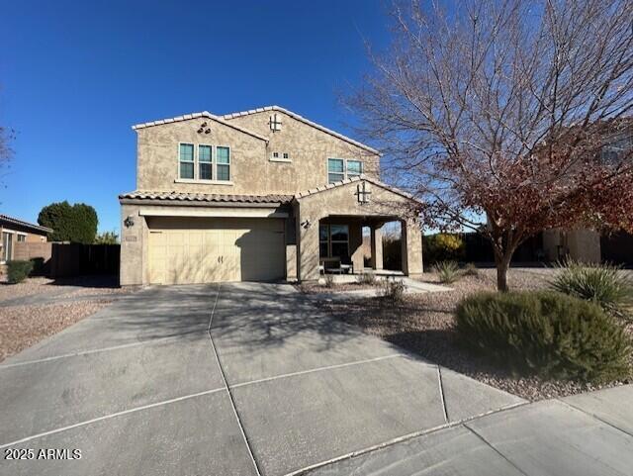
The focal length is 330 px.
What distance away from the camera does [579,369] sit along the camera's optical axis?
401 cm

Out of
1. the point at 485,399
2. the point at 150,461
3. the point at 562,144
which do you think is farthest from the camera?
the point at 562,144

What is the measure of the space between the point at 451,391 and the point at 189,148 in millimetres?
14777

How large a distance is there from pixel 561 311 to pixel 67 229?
29941 mm

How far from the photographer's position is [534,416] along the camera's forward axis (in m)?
3.30

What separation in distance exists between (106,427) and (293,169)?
48.1 ft

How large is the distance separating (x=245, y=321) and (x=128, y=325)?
8.13ft

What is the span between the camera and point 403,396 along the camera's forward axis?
3744mm

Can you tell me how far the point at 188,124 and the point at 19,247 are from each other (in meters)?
11.2

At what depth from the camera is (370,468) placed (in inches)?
102

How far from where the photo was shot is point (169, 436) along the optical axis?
3012mm

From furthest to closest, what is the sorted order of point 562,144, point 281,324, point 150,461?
point 281,324 > point 562,144 > point 150,461

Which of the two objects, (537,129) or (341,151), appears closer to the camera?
(537,129)

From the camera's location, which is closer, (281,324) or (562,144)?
(562,144)

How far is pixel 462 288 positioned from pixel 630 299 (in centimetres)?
443

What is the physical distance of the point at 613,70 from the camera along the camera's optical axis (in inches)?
194

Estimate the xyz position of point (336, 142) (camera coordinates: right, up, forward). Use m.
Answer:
(1.11, 5.18, 17.91)

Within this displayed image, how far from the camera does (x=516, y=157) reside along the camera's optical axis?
5.72 metres

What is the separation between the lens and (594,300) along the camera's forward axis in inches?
263

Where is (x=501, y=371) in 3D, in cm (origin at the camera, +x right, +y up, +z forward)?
(246, -177, 436)

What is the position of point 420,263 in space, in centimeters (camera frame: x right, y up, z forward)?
(451, -111, 1421)

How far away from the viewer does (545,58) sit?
221 inches
